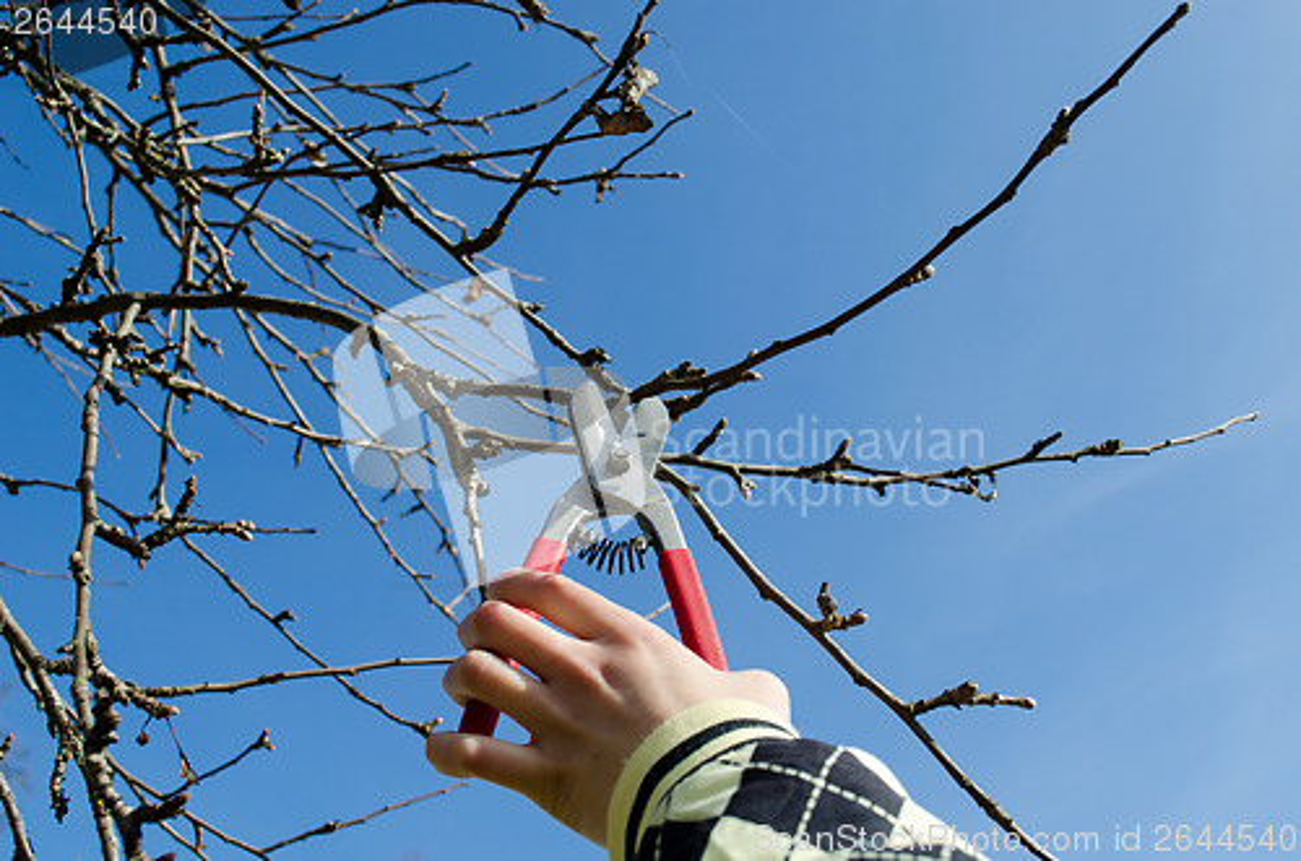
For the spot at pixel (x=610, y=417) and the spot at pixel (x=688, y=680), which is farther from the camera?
The spot at pixel (x=610, y=417)

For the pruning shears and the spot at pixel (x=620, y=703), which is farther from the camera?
The pruning shears

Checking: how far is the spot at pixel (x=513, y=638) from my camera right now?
About 0.549 metres

